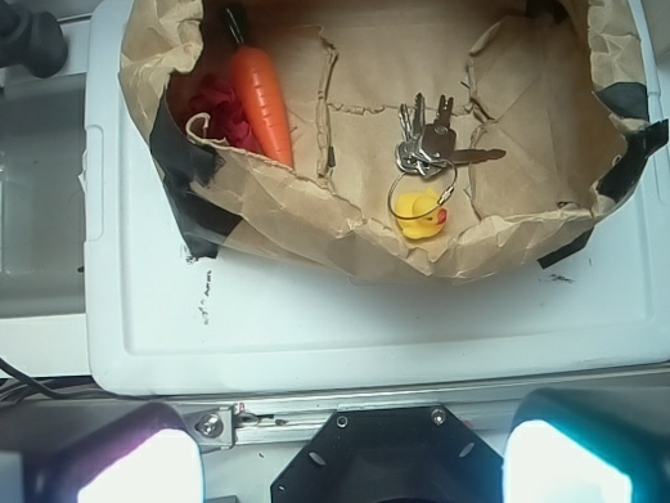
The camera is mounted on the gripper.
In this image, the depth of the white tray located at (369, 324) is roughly 278 mm.
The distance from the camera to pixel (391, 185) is 289 mm.
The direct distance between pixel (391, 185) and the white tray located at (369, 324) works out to 94 mm.
